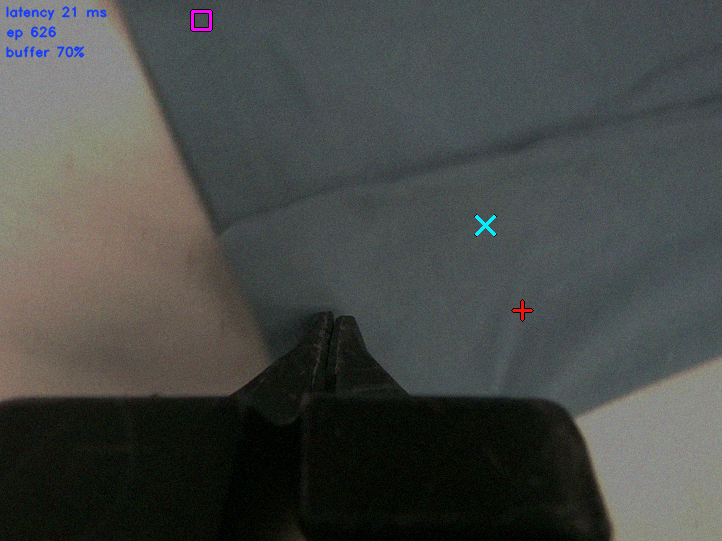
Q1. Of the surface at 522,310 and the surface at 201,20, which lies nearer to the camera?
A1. surface at 201,20

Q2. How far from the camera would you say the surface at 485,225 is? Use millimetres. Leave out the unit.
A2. 162

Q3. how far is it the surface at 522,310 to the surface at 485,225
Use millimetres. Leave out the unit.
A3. 36

